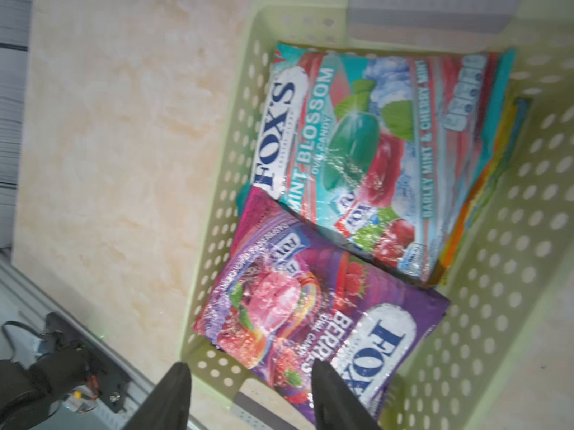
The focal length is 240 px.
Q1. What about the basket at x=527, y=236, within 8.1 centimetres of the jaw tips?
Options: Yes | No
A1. No

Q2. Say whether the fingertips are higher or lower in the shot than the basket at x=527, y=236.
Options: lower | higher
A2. lower

